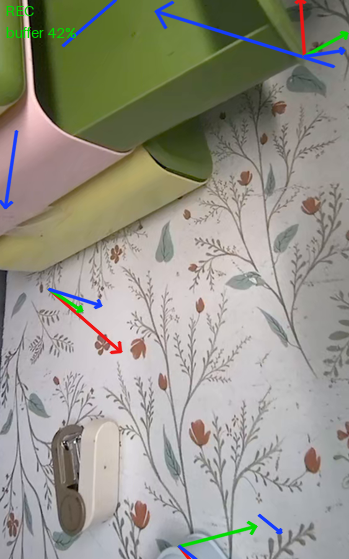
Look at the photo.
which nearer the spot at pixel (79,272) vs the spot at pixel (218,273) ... the spot at pixel (218,273)
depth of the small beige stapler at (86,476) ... 34 cm
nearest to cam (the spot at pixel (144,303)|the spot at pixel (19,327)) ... the spot at pixel (144,303)
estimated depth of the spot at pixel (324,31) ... 26 cm
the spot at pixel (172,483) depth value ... 32 cm
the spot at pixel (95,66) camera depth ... 27 cm
